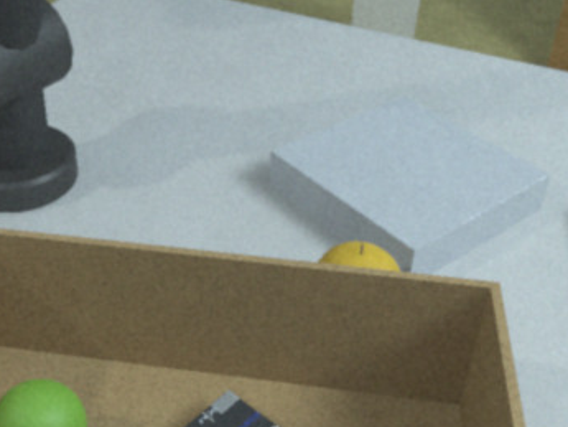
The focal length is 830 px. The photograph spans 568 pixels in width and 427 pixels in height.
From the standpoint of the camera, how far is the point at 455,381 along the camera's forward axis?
62.3 centimetres

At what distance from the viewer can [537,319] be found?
2.361 feet

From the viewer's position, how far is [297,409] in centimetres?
62.3

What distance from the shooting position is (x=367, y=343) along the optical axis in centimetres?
60.8

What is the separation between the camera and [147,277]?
591 millimetres

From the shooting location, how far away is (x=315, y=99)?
995 millimetres

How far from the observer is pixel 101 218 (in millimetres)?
792

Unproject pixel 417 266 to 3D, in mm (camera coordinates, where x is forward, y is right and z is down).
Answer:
(730, 114, 45)

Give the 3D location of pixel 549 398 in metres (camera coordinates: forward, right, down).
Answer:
(0.652, 0.198, 0.138)

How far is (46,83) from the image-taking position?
764 millimetres

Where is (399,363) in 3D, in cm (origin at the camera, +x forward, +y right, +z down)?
(61.7, 8.3, 10.8)

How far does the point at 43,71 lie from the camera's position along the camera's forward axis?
0.74m
